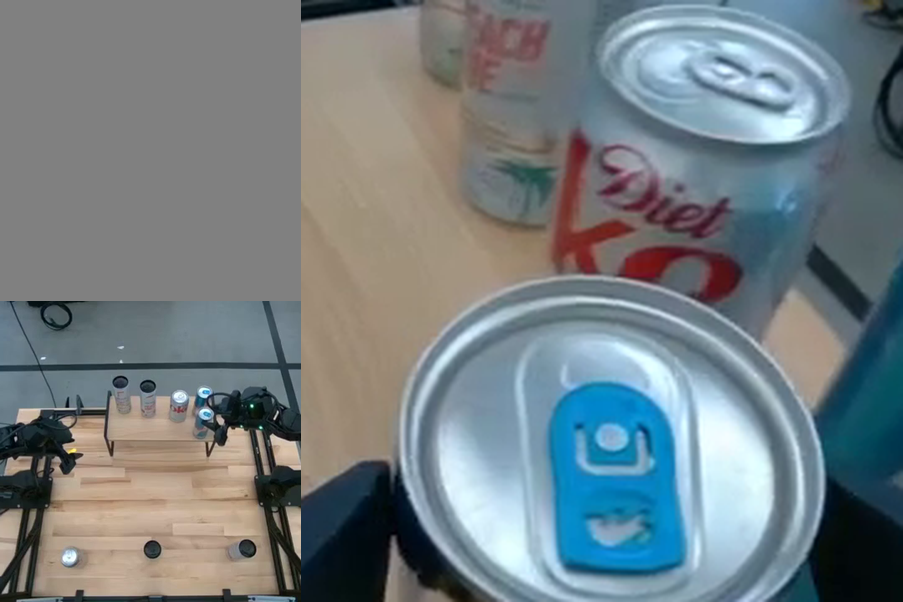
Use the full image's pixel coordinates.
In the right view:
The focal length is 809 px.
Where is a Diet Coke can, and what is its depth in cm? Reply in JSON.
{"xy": [698, 159], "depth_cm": 16.4}
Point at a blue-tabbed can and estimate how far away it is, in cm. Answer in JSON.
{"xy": [609, 551], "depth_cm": 8.6}
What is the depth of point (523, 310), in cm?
10.5
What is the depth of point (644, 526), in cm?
8.8
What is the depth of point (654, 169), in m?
0.168
